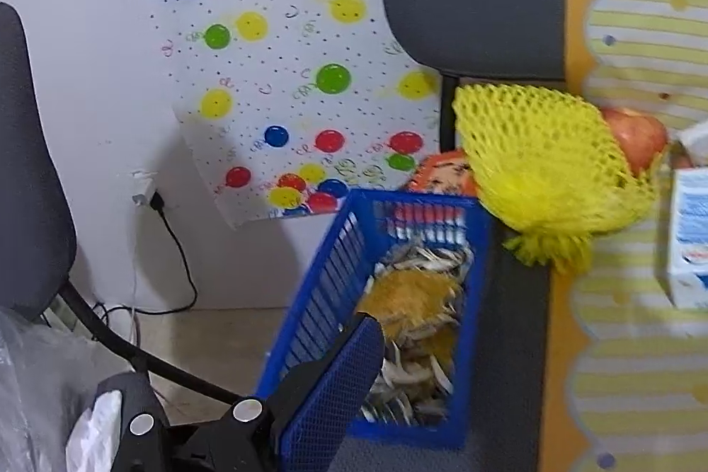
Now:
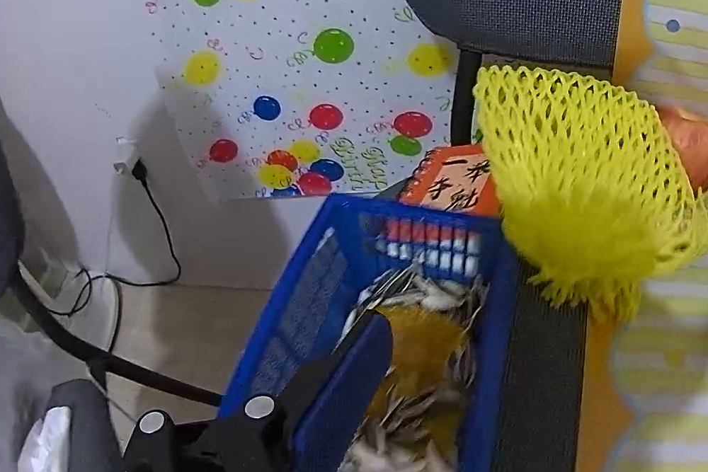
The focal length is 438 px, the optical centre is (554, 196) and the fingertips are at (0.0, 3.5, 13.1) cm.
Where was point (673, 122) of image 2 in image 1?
[615, 118]
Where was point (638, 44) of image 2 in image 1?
[583, 58]
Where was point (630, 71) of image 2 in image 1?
[579, 81]
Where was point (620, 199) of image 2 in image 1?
[571, 181]
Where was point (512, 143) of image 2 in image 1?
[484, 142]
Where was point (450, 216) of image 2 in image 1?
[443, 198]
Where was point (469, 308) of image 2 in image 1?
[460, 267]
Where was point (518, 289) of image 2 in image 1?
[495, 254]
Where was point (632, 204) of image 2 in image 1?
[581, 185]
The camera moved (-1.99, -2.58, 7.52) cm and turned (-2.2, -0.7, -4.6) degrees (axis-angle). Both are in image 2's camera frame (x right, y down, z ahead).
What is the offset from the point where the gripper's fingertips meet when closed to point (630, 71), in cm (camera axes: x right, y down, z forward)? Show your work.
Same point in image 1: (579, 81)
Lens distortion: small
With the camera's turn undone = (579, 81) rotated by (2.2, 0.7, 4.6) degrees = (595, 65)
Disparity in x = 595 − 630 = -35 px
Pixels from centre = 595 − 554 = 41 px
Depth = (focal length × move right − pixels from centre × move ahead) / disparity = (438 × (-1.99) − 41 × 7.52) / (-35) = (-871.62 − 308.32) / (-35) = -1179.94 / (-35) = 33.7 cm
Right of the camera ≈ 6.1 cm
Down from the camera ≈ -10.0 cm
Offset = (right, down, depth) − fingertips = (6.1, -10.0, 33.7) − (0.0, 3.5, 13.1) = (6.1, -13.5, 20.6) cm
Between the fingers? no
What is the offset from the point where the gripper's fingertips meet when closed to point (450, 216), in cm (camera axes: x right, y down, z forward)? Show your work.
Same point in image 1: (443, 198)
Lens distortion: small
With the camera's turn undone = (443, 198) rotated by (2.2, 0.7, 4.6) degrees = (449, 173)
Disparity in y = 173 − 216 = -43 px
Pixels from centre = 173 − 196 = -23 px
Depth = (focal length × move down − pixels from centre × move ahead) / disparity = (438 × (-2.58) − (-23) × 7.52) / (-43) = (-1130.04 − (-172.96)) / (-43) = -957.08 / (-43) = 22.3 cm
Right of the camera = (x − centre x) × depth / focal length = (450 − 554) × 22.3 / 438 = -5.3 cm
Down from the camera = (y − centre y) × depth / focal length = (216 − 196) × 22.3 / 438 = 1.0 cm
Offset = (right, down, depth) − fingertips = (-5.3, 1.0, 22.3) − (0.0, 3.5, 13.1) = (-5.3, -2.5, 9.2) cm
Between the fingers? no
